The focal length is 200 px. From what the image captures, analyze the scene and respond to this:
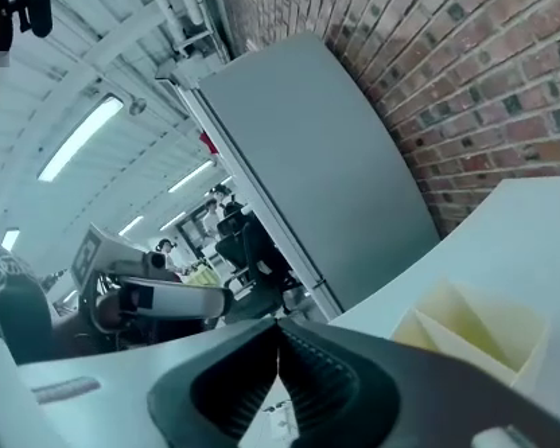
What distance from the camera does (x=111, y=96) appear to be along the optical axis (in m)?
1.180

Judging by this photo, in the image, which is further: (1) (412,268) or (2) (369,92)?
(2) (369,92)

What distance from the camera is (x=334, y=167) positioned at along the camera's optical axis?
63.8cm

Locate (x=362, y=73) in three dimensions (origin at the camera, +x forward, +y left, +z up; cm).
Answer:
(61.8, -31.4, 56.1)

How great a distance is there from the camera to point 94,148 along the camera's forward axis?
1.954m

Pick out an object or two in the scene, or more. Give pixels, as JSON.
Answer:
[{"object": "holder", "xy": [478, 328]}]

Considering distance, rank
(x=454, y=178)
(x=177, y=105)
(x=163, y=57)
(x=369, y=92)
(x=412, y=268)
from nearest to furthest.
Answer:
(x=412, y=268) → (x=454, y=178) → (x=369, y=92) → (x=163, y=57) → (x=177, y=105)

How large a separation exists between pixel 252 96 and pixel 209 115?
15.7cm

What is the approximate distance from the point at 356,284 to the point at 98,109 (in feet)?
7.074

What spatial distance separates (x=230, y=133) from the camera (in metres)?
0.608

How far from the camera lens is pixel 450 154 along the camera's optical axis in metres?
0.506

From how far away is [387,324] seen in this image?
29.7 cm

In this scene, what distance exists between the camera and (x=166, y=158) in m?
3.100

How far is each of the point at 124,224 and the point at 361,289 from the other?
4.050 m

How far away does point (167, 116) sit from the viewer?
2447mm

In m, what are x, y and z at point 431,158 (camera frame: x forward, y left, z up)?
(0.594, -0.530, 0.226)

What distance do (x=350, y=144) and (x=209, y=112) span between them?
1.598ft

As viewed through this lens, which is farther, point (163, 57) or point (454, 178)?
point (163, 57)
